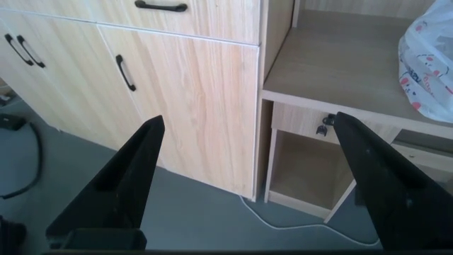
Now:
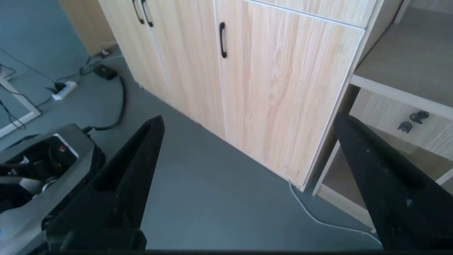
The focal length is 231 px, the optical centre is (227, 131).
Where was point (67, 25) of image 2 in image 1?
out of view
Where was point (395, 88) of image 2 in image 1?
[303, 97]
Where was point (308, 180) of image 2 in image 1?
[256, 190]
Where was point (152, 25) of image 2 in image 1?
[44, 66]
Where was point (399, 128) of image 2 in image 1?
[317, 132]
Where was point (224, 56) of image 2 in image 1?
[133, 89]
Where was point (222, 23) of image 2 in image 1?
[118, 56]
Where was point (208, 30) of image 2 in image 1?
[107, 65]
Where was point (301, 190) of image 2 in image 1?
[253, 201]
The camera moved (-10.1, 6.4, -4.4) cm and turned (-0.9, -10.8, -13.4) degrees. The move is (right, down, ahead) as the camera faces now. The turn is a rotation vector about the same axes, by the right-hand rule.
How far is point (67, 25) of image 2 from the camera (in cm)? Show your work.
Match in image 1: out of view, so can't triangulate
Depth ~ 189.2 cm
